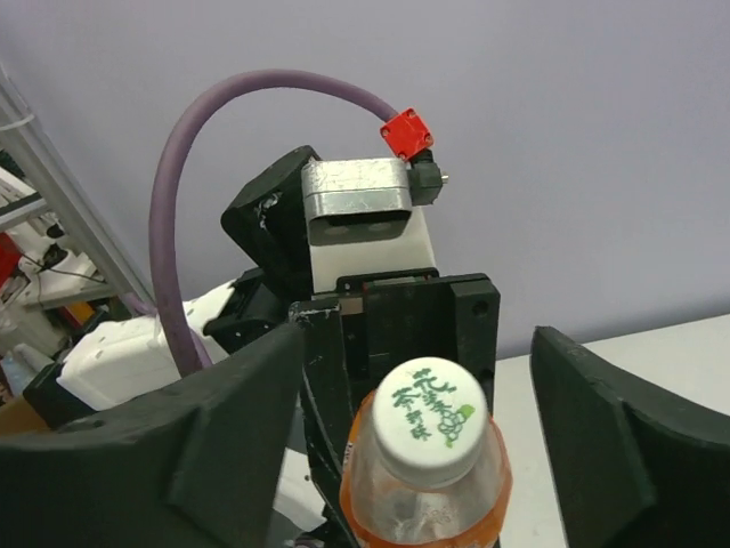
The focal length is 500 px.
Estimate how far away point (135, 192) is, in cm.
61.5
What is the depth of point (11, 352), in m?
2.181
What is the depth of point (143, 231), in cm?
64.9
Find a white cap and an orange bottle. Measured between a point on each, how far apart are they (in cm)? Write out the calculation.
White cap: at (431, 416), depth ≈ 12.4 cm
Orange bottle: at (424, 490), depth ≈ 12.6 cm
Offset across the image ≈ 2.0 cm
Depth offset = 12.6 - 12.4 = 0.2 cm
Straight-line distance = √(offset across the image² + depth offset²) = √(2.0² + 0.2²) = 2.0 cm
